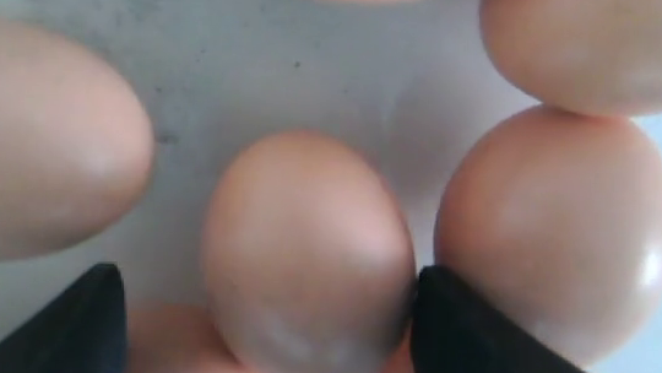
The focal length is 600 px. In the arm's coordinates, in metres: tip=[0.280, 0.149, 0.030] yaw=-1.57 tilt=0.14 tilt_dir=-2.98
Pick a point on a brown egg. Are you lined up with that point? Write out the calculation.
Brown egg: pixel (557, 210)
Where the gripper would land: (276, 308)
Error right in the picture ≈ 0.046 m
Error up in the picture ≈ 0.029 m
Picture right, in the arm's axes = (cos(yaw), sin(yaw)) = (cos(-1.57), sin(-1.57)) = (0.001, -1.000)
Picture up, in the arm's axes = (-sin(yaw), cos(yaw)) = (1.000, 0.001)
Move = error right * picture right + error up * picture up = 0.046 * (0.001, -1.000) + 0.029 * (1.000, 0.001) = (0.029, -0.046) m
New position = tip + move = (0.280, 0.149) + (0.029, -0.046) = (0.309, 0.103) m
Distance to move = sqrt(0.029^2 + (-0.046)^2) = 0.054 m
Lined up (within 0.02 m)? 0.054 >= 0.02, so no
